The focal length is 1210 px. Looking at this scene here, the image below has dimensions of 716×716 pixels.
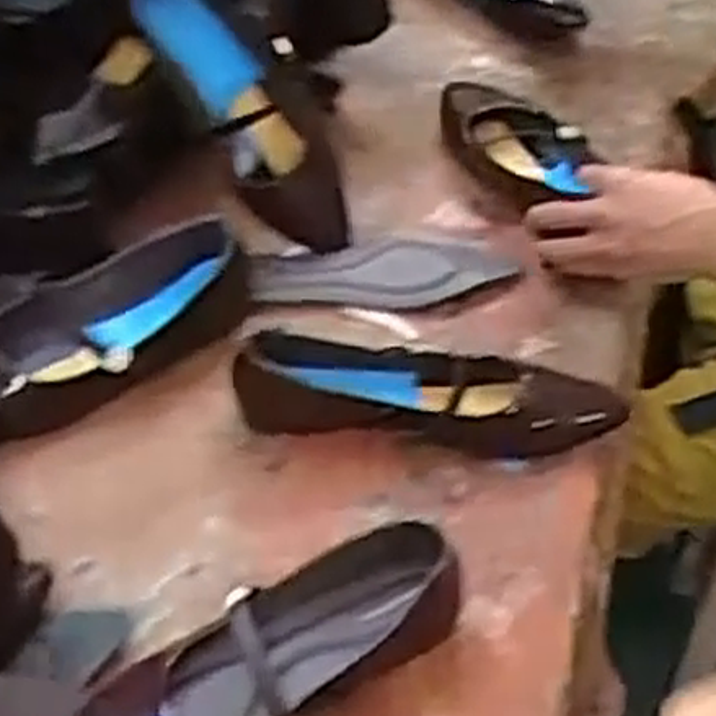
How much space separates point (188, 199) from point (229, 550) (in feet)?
0.965

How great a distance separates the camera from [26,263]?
2.979 ft

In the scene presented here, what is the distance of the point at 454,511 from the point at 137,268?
280mm

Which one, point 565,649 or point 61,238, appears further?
point 61,238

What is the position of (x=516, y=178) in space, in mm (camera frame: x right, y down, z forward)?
(128, -145, 975)

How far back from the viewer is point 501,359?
84.3 cm

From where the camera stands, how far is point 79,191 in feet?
2.867

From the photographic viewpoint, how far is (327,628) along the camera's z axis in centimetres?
68.9

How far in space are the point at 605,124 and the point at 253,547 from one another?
1.915 feet

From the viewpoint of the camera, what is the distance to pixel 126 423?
834 millimetres

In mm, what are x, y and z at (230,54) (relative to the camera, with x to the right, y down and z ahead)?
(-94, -226, 915)

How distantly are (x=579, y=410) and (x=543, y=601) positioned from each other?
14.6 centimetres

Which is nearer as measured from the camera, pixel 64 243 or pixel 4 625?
pixel 4 625

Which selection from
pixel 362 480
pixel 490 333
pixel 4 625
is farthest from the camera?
pixel 490 333

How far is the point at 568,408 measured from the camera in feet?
2.628

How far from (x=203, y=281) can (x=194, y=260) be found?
1.6cm

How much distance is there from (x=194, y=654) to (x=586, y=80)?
0.702 m

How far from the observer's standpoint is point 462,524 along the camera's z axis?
2.519 feet

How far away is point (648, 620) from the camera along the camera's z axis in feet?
5.016

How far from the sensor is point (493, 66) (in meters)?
1.136

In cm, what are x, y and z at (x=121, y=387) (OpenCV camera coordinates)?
(-16.3, 2.1, 84.4)

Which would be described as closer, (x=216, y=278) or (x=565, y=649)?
(x=565, y=649)

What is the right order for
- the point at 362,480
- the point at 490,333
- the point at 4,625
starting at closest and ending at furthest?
the point at 4,625 < the point at 362,480 < the point at 490,333
